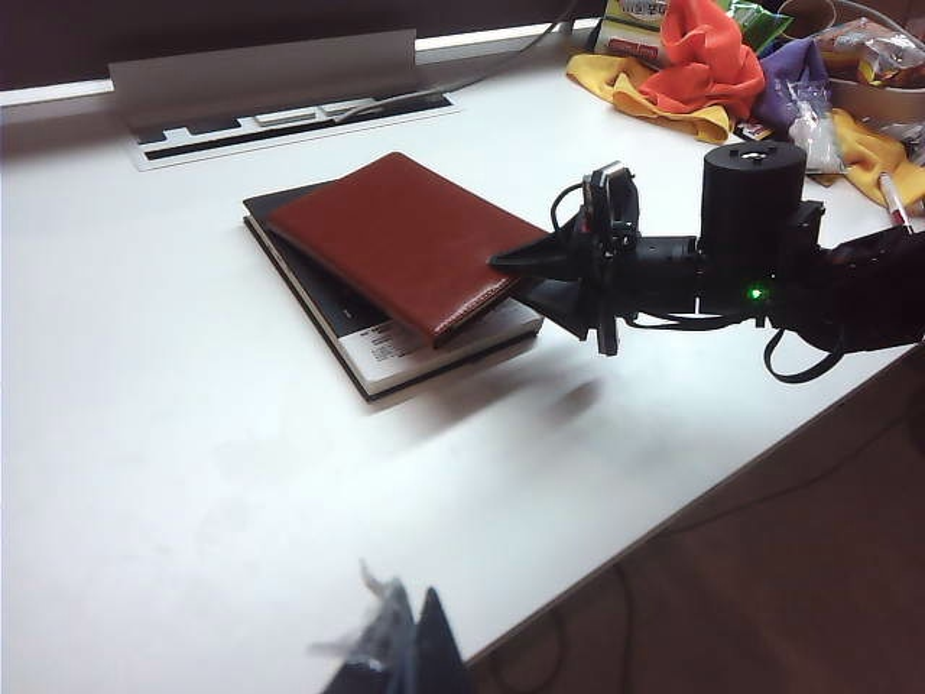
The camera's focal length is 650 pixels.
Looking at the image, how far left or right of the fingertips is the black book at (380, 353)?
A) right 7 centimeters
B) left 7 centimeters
B)
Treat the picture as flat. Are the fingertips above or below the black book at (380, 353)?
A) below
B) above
A)
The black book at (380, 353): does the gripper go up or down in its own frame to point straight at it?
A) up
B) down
B)
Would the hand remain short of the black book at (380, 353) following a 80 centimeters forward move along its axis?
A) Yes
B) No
B)
